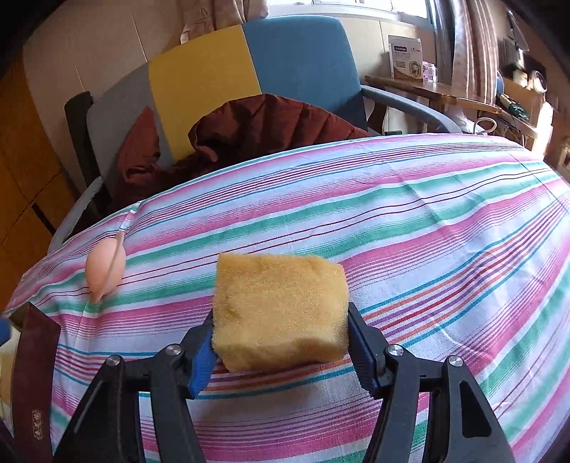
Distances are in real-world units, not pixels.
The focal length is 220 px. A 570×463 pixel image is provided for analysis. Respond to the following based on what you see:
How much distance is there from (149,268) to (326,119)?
1.271 feet

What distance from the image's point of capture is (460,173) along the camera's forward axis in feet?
0.626

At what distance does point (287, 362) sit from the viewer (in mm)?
91

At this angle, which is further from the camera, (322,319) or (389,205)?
(389,205)

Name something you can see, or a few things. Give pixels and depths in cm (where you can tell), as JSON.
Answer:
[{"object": "dark red jacket", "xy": [270, 120], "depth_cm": 37.2}, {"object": "striped tablecloth", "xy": [427, 213], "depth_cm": 16.1}, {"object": "dark red box", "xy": [34, 374]}, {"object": "cluttered side table", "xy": [427, 86]}, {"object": "yellow sponge", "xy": [279, 313], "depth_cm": 9.7}, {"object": "chair", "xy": [249, 63], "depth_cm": 54.0}]

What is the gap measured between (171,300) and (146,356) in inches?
1.90

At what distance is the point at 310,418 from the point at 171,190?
30.8 centimetres

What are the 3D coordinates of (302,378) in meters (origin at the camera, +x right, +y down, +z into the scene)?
(0.010, 0.068, 0.101)

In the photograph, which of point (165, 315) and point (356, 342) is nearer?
point (356, 342)

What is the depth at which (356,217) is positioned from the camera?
17.3 centimetres

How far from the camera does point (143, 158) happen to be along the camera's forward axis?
0.556 metres

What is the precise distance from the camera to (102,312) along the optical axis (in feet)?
0.492

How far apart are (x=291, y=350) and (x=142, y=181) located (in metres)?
0.565

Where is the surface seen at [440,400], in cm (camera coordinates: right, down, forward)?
(5.6, 5.4, 4.8)

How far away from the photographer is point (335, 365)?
103 millimetres

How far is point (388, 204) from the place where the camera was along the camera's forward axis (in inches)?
6.93

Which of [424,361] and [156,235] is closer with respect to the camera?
[424,361]

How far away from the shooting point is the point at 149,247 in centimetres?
19.6
